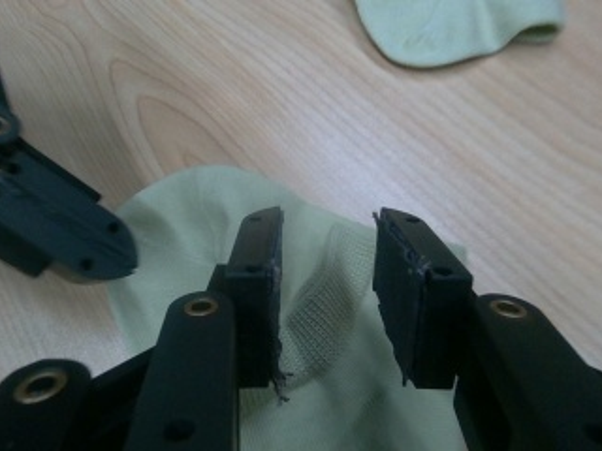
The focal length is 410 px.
depth at the point at column 239, row 264 ... 75 millimeters
camera-to-point at column 34, row 89 distance ... 177 millimeters
the point at column 47, row 226 camera distance ... 95 millimeters
